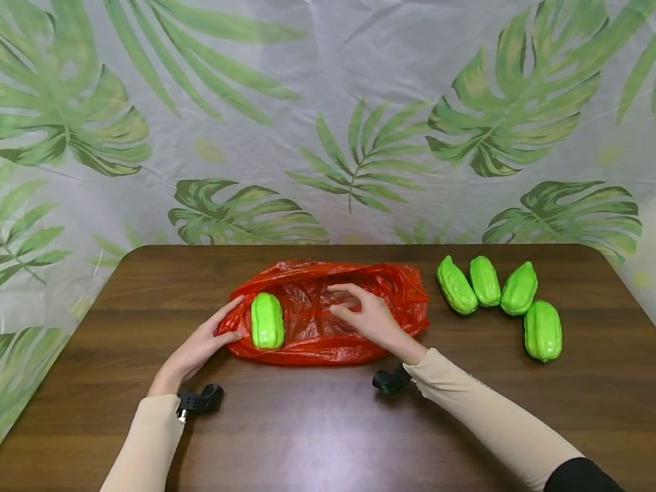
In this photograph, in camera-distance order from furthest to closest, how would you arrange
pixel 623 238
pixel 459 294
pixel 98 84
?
pixel 623 238
pixel 459 294
pixel 98 84

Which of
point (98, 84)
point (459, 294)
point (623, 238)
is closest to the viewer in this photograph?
point (98, 84)

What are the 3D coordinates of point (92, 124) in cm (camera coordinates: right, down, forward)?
(-32.7, -18.9, 49.2)

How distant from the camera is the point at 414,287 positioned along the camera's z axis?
20.72 inches

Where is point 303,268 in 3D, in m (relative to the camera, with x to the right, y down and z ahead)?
(-0.043, 0.044, 0.595)

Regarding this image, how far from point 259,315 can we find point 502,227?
19.70 inches

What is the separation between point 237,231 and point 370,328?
14.66 inches

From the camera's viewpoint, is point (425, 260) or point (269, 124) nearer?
point (269, 124)

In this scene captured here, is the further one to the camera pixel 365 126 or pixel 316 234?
pixel 316 234

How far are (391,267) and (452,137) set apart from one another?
255 mm

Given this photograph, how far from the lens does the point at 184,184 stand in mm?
592

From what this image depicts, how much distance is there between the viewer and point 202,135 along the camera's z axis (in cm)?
50.7

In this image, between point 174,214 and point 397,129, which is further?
point 174,214

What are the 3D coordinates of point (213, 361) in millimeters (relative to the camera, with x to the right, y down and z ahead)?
(-177, 201, 531)

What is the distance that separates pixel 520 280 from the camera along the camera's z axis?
0.560 metres

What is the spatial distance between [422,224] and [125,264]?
1.946 ft

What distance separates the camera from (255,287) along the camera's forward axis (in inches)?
22.33

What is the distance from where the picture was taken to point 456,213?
612mm

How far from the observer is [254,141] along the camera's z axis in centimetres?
50.7

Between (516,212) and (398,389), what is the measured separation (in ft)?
1.417

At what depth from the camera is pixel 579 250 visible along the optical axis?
2.210ft

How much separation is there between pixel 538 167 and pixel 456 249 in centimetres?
24.8

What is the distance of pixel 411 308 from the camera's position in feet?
1.668
